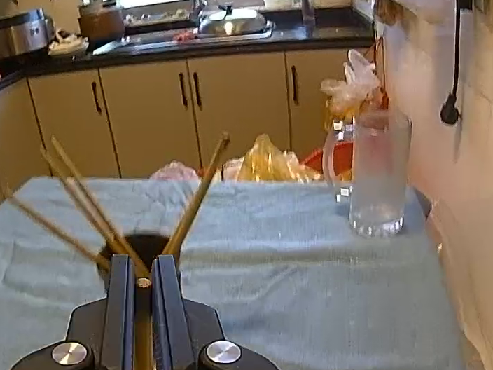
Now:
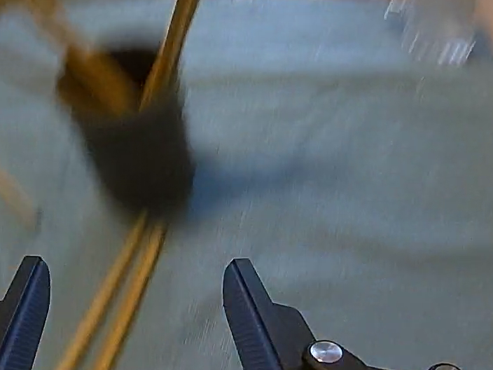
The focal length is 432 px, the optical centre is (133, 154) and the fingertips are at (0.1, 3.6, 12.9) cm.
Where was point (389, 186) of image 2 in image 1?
[322, 330]
